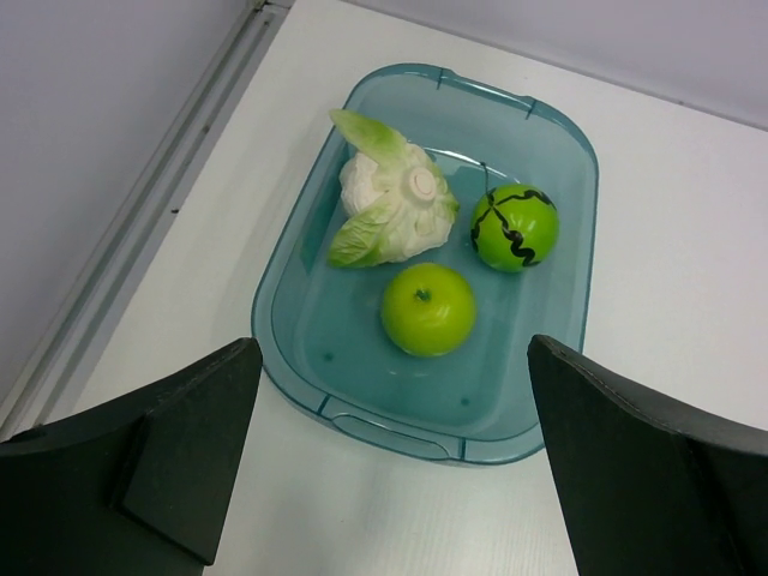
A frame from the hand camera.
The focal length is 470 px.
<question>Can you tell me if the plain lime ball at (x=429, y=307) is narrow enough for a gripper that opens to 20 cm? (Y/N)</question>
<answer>Y</answer>
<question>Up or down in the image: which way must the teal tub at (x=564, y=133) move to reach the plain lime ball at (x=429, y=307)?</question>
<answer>Down</answer>
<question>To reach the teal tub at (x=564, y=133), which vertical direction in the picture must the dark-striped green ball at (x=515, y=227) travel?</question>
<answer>Up</answer>
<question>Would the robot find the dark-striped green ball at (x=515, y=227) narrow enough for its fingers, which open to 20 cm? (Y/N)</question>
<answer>Y</answer>
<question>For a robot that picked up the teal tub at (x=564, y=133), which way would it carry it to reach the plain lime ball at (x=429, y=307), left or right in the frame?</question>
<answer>Left</answer>
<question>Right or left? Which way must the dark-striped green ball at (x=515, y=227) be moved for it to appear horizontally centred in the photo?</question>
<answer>Left</answer>
